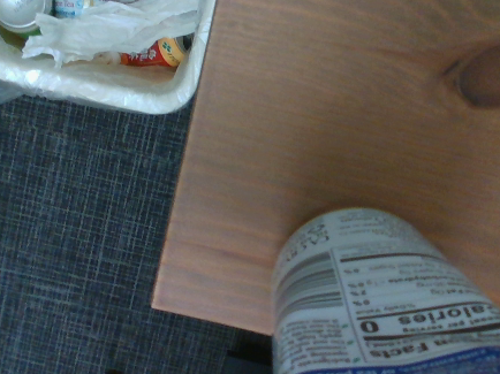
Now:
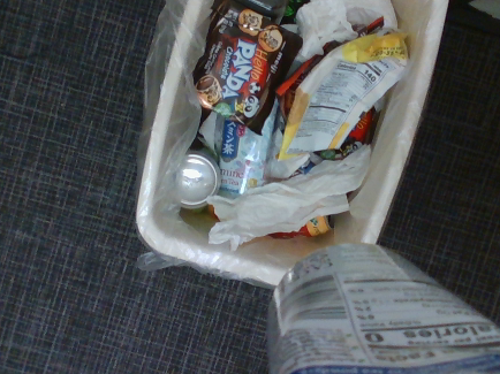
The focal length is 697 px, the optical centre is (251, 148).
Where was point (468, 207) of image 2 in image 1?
hidden
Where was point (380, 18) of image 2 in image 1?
out of view
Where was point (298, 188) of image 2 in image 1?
[142, 8]
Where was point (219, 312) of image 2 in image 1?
[135, 177]
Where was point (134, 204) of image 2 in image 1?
hidden
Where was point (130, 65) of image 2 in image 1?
out of view
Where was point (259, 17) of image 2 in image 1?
out of view
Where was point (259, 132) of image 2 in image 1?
out of view
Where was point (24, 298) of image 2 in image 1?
out of view
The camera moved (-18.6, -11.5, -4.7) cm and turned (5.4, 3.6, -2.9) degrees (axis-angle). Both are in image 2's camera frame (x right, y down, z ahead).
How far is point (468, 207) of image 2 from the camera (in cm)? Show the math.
In image 1: hidden, so can't triangulate
Depth ~ 101.0 cm
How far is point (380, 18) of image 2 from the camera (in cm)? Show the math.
In image 1: out of view, so can't triangulate
Depth ~ 65.2 cm
